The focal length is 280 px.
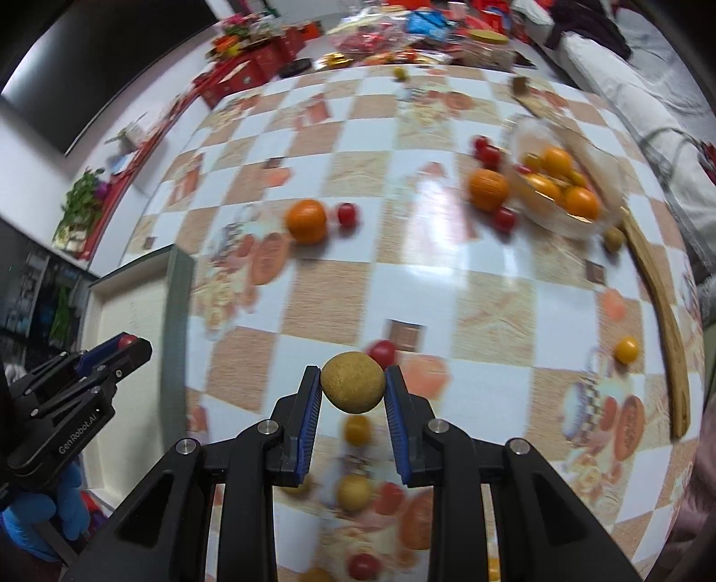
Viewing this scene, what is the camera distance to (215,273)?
0.247 m

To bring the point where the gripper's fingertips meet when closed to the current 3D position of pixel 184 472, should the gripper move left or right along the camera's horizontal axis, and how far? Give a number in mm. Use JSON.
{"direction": "left", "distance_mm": 43}

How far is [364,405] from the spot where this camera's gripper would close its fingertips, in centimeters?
2.6

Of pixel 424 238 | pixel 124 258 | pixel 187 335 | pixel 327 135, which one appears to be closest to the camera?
pixel 424 238

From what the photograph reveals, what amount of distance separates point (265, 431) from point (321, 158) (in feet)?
0.905

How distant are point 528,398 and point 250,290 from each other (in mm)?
234

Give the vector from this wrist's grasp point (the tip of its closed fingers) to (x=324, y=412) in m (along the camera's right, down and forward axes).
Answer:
(-0.020, 0.038, 0.052)

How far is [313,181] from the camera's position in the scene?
0.255 meters

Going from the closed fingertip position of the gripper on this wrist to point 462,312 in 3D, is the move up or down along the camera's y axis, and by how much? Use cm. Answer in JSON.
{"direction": "up", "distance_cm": 3.2}

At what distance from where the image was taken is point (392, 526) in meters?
0.143

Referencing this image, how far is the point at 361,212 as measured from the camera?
0.228m

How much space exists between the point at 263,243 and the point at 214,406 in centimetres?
15.3

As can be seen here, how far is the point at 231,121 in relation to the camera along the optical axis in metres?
0.357

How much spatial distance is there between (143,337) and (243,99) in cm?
44.6

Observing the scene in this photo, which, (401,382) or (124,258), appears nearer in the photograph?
(401,382)

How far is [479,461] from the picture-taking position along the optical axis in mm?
62

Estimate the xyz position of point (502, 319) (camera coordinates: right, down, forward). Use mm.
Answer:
(106, 10, 172)

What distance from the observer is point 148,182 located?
3.910 ft

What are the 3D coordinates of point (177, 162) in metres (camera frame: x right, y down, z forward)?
(-0.292, -0.240, 0.349)

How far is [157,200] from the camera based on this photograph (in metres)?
0.326

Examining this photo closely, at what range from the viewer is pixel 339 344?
7.68 inches

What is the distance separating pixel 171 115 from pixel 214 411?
195.6 centimetres

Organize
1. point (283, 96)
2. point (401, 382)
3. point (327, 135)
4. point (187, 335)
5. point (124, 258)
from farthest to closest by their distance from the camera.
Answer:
point (283, 96), point (124, 258), point (327, 135), point (187, 335), point (401, 382)

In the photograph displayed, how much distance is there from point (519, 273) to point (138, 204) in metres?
1.782

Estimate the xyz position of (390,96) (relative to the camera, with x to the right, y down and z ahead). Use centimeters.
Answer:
(5.1, -27.5, 28.4)

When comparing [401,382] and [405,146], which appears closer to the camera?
[401,382]
